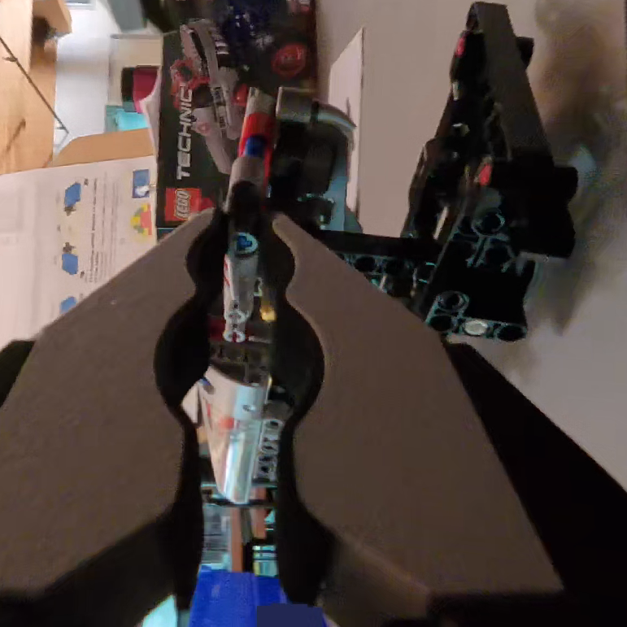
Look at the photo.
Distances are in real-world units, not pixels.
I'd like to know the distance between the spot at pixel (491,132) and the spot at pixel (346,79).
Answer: Roughly 31.9cm.
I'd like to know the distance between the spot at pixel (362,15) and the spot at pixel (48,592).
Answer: Roughly 38.9cm.
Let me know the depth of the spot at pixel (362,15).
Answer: That's 38.8cm.
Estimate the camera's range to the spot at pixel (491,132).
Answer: About 14.6cm from the camera.
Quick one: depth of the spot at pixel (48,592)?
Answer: About 6.2cm.
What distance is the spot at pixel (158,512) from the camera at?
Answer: Roughly 7.0cm.
